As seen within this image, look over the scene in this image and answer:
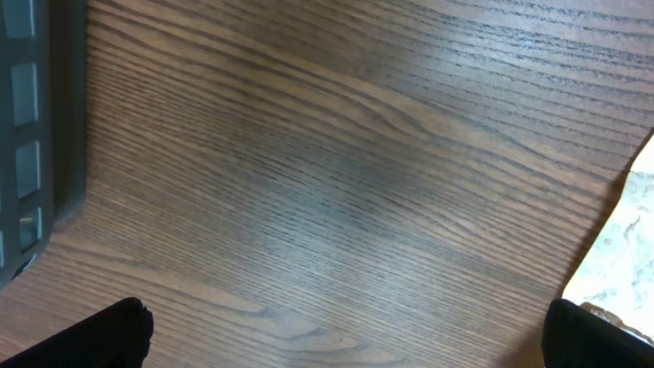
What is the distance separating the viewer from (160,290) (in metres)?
0.26

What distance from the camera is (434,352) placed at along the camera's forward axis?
0.23 meters

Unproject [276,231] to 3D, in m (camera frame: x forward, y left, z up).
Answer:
(0.223, 0.030, -0.028)

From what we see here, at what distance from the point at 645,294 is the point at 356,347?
0.553 feet

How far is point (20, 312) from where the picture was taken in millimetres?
286

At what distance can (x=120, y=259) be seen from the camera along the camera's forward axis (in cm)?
25.1

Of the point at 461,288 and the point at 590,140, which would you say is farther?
the point at 461,288

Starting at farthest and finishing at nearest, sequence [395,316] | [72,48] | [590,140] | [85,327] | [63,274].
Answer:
[63,274] → [395,316] → [72,48] → [590,140] → [85,327]

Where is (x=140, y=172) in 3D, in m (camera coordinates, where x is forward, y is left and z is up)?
(0.224, 0.111, 0.007)

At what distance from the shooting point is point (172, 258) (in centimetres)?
24.4

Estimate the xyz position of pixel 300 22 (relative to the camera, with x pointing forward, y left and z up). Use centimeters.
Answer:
(17.9, 1.3, 7.7)

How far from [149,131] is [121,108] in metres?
0.02

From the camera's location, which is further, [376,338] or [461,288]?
[376,338]

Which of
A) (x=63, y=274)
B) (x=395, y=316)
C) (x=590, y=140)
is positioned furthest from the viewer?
(x=63, y=274)

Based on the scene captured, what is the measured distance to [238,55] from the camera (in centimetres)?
19.0

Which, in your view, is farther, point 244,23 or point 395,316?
point 395,316

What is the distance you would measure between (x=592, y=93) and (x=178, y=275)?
0.845 feet

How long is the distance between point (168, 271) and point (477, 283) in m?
0.20

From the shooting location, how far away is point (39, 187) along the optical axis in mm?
201

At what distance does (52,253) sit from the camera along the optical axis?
0.26 metres

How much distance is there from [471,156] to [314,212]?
0.297ft

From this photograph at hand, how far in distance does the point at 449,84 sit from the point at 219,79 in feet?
0.38

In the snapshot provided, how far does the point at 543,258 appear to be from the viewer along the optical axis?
0.20 metres
